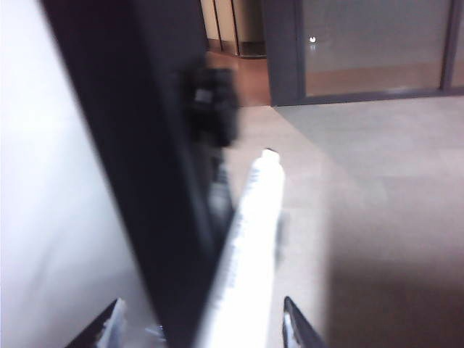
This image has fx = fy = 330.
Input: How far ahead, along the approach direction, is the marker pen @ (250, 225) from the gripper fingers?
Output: 2.9 cm.
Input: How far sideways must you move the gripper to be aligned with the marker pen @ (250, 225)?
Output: Right by 1.3 cm.
